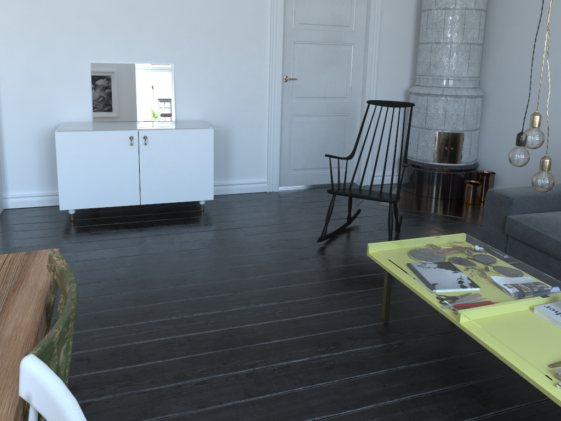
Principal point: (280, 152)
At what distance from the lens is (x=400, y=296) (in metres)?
2.75

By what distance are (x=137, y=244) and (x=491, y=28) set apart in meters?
3.85

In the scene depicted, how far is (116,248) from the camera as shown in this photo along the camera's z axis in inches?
131

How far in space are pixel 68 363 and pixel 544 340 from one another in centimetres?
1076

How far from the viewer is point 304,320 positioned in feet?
8.09

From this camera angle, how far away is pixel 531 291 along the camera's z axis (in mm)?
10114

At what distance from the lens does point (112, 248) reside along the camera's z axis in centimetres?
334

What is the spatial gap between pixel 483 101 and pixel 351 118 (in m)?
1.33

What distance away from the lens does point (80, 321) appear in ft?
7.90

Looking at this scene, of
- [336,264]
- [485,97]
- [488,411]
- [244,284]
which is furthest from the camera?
[485,97]

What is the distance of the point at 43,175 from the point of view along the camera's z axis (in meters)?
4.16

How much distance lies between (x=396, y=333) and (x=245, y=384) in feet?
2.71

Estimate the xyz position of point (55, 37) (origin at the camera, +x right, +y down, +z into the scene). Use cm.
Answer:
(-186, -96, 399)

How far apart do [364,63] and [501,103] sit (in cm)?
139

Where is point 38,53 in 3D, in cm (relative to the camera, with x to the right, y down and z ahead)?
(-199, -82, 397)

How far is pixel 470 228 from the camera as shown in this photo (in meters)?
3.93

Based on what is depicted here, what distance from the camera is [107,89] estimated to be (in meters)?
4.17

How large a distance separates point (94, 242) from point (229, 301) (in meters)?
1.32

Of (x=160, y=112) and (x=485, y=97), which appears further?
(x=485, y=97)

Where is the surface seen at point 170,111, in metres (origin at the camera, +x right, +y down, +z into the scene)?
(-1.00, -0.38, 4.37)

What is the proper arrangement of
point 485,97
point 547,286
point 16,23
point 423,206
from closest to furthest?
1. point 16,23
2. point 423,206
3. point 485,97
4. point 547,286

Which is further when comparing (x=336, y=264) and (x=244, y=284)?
(x=336, y=264)

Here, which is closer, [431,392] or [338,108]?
[431,392]
